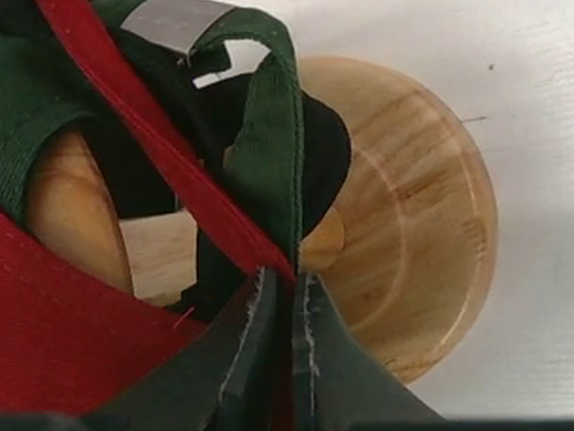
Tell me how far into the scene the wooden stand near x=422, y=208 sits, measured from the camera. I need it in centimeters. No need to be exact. 30
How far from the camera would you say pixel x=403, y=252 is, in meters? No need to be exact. 0.30
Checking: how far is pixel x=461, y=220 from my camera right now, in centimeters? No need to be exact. 30
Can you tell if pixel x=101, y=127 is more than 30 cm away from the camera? no
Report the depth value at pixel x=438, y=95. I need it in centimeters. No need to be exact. 32
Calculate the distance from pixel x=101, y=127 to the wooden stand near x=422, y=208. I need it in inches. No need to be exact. 7
